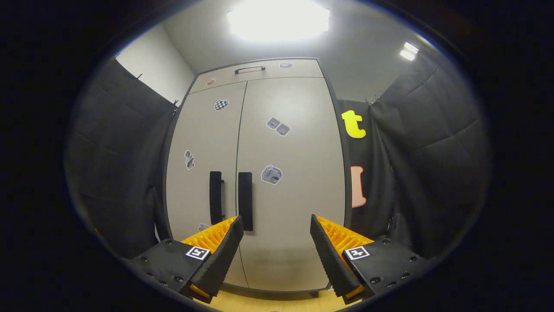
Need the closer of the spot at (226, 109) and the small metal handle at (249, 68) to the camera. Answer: the spot at (226, 109)
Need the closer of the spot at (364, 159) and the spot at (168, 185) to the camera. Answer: the spot at (168, 185)
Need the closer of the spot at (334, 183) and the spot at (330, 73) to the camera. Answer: the spot at (334, 183)
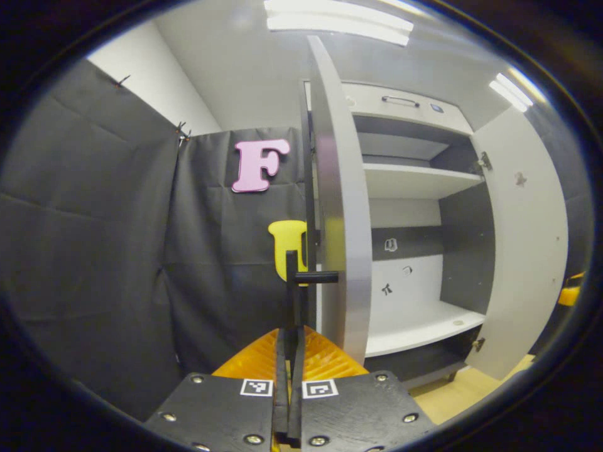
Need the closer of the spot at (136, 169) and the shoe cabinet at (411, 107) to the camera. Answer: the shoe cabinet at (411, 107)
